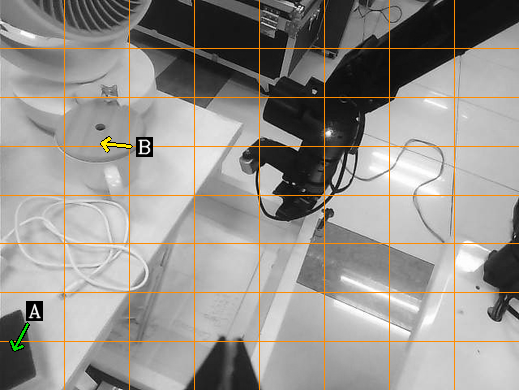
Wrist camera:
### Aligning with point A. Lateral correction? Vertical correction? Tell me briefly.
Move 22.9 centimetres left and 21.4 centimetres down to align with point A.

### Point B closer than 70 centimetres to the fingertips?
Yes.

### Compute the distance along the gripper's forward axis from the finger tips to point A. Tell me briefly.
16.5 centimetres ahead.

